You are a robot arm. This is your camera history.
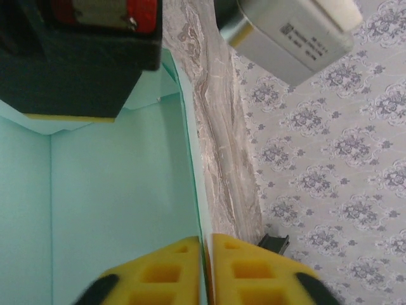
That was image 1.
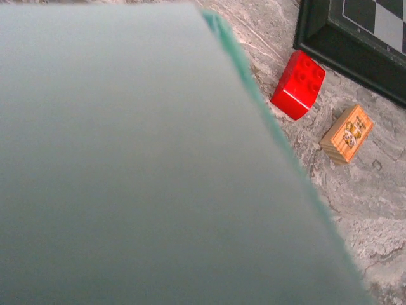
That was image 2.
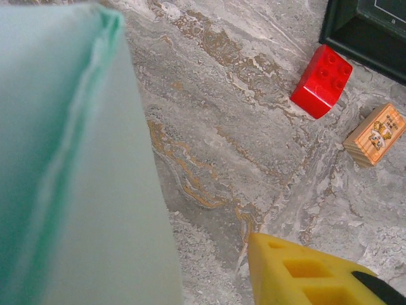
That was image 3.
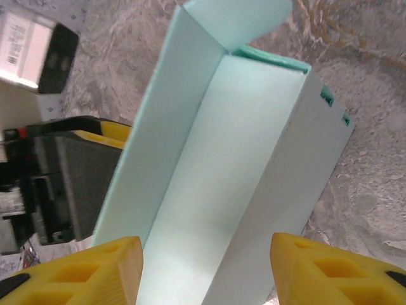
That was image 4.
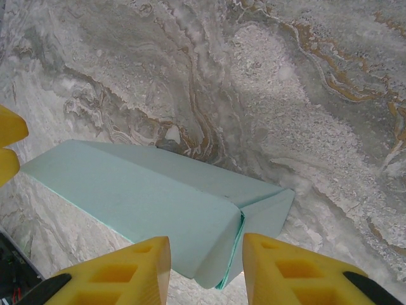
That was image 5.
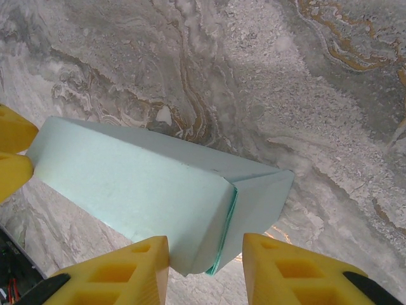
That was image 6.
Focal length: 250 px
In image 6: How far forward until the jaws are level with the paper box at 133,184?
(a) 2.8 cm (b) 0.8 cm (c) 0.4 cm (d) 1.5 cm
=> a
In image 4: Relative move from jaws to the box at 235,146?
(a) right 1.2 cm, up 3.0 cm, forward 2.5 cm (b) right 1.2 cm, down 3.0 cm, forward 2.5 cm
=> a
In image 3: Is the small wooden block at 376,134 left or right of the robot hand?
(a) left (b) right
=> b
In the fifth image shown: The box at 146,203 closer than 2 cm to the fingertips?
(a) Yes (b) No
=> b
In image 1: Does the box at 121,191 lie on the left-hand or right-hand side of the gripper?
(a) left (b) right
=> a
